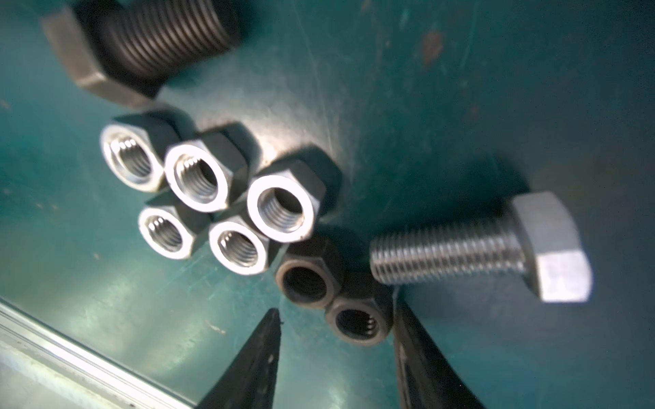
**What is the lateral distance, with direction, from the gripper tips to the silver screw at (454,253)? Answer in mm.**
right: 30 mm

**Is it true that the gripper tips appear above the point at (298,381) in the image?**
yes

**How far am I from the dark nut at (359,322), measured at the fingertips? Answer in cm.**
approx. 1.1 cm

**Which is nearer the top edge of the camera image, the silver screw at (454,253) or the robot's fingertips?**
the silver screw at (454,253)

